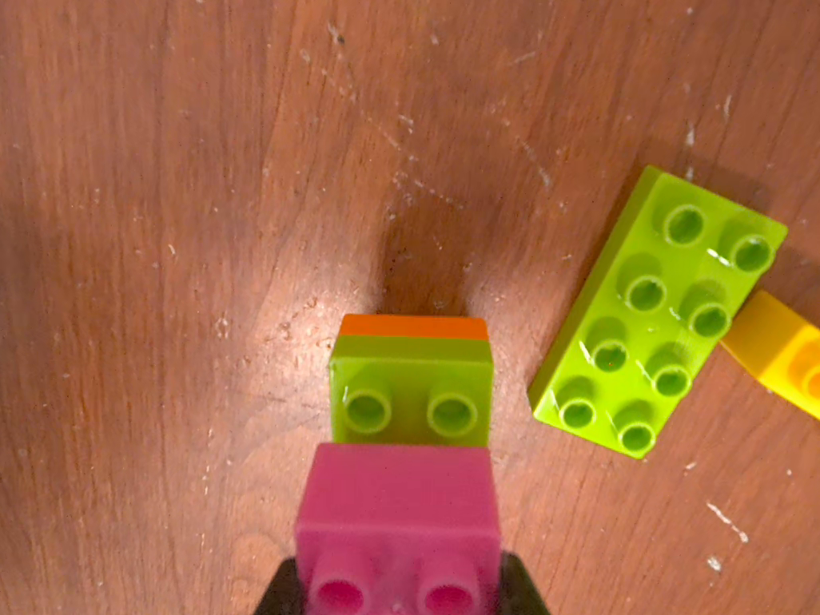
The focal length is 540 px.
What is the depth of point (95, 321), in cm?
14.5
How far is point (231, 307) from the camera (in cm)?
14.2
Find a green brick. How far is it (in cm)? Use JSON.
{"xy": [691, 248], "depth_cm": 12.0}
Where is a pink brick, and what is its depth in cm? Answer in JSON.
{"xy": [398, 541], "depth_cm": 7.9}
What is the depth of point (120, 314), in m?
0.144
